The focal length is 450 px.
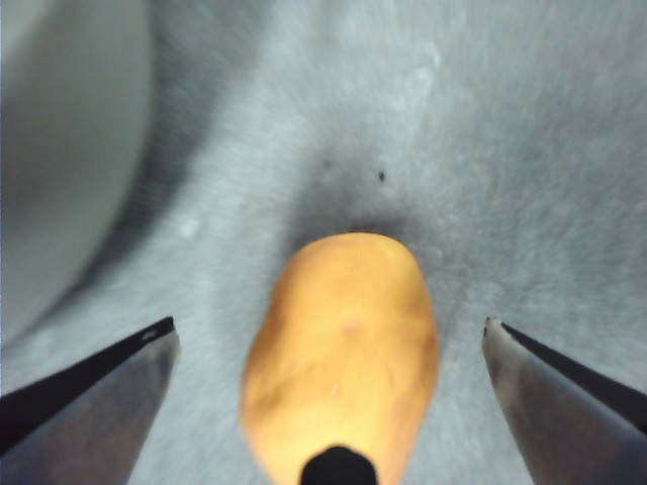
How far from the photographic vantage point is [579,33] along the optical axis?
0.640 ft

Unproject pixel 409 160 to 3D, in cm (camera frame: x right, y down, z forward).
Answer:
(3.4, -3.5, 19.5)

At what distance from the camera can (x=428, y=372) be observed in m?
0.142

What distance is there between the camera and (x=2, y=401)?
83 mm

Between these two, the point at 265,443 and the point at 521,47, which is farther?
the point at 521,47

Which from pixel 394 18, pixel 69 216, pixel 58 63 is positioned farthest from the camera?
pixel 394 18

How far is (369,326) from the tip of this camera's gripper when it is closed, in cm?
1.2

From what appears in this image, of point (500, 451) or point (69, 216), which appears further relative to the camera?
point (500, 451)

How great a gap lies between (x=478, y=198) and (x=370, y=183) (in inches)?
1.79

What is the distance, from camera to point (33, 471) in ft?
0.249

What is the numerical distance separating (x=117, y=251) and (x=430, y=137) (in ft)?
0.480

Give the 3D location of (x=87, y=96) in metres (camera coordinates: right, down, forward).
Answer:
(-0.077, -0.045, 0.144)

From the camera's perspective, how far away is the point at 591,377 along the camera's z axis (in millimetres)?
97

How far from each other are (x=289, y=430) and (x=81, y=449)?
60 millimetres

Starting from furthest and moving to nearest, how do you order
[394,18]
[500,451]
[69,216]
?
[394,18] > [500,451] > [69,216]

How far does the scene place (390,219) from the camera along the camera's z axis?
0.634 ft

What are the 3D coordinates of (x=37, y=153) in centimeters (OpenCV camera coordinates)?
(-8.4, -2.5, 13.2)

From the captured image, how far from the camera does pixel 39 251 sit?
0.151m

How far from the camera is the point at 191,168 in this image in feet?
0.675

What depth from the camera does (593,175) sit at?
0.613 feet

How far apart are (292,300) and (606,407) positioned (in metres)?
0.087

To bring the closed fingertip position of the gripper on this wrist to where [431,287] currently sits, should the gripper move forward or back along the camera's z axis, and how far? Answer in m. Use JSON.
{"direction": "forward", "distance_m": 0.054}

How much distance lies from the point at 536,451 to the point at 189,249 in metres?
0.152

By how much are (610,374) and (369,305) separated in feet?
0.356

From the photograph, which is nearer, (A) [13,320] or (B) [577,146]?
(A) [13,320]

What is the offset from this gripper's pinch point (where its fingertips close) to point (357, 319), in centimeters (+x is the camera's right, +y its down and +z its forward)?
(0.8, -0.2, 0.3)

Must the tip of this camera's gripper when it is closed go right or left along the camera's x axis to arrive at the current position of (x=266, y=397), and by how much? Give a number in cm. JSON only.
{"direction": "left", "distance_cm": 2.0}
